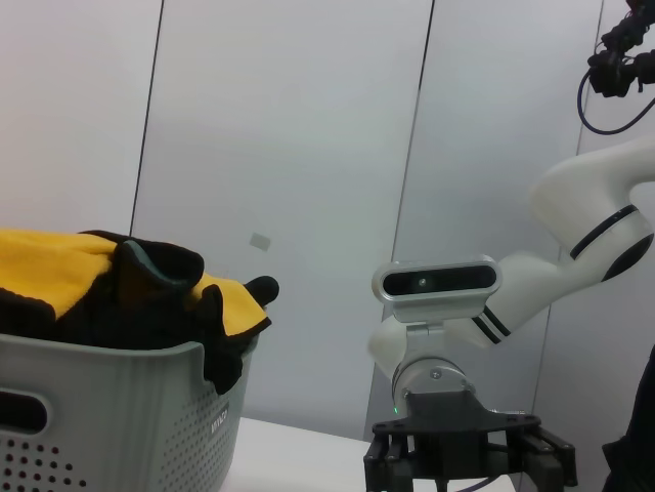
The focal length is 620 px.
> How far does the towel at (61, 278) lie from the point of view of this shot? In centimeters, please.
About 48.1cm.
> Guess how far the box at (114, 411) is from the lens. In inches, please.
Estimated at 16.3in.
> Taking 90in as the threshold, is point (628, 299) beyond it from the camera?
No.
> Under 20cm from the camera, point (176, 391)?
No.
